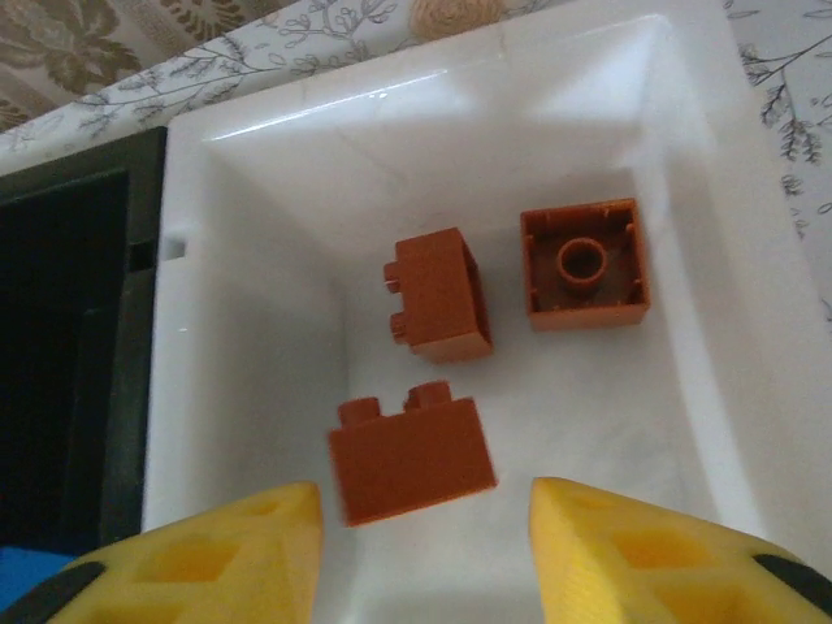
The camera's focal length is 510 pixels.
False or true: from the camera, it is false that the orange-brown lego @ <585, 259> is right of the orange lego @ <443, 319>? false
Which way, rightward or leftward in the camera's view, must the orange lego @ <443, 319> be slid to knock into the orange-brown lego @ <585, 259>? rightward
